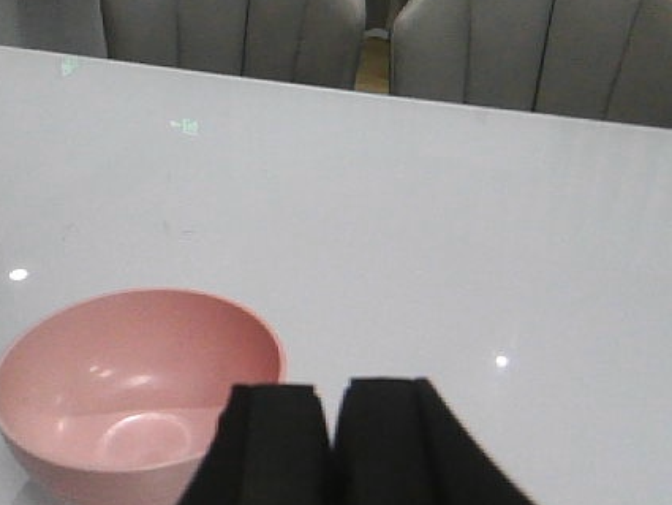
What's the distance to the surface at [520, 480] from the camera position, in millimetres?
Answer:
404
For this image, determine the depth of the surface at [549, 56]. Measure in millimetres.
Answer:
1283
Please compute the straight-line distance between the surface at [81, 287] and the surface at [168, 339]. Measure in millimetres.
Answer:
132
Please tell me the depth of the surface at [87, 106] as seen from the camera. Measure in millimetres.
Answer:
840
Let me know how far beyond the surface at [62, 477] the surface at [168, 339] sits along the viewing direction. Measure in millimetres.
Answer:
98
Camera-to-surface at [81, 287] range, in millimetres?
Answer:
528
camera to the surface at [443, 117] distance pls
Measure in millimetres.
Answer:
876
